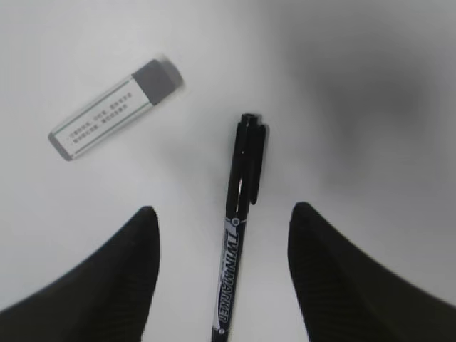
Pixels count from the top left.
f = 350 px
If you counted objects on each side of the photo's vertical midline, which side's count, left or right, would include the eraser?
left
What sign is the eraser's horizontal offset from centre if leftward counts as positive, positive or negative?
positive
